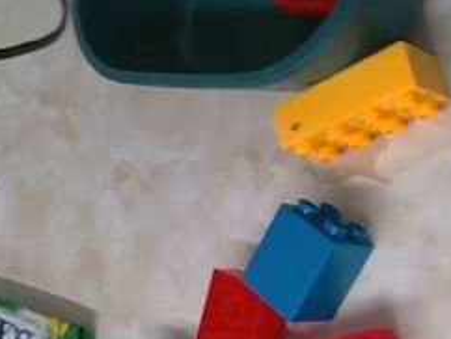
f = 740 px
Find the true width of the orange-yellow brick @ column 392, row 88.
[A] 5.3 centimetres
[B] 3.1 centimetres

B

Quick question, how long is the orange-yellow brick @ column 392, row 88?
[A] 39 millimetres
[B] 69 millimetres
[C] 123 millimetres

B

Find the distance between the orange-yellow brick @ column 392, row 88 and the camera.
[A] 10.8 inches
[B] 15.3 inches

A

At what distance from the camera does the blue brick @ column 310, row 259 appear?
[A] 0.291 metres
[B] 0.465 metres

A

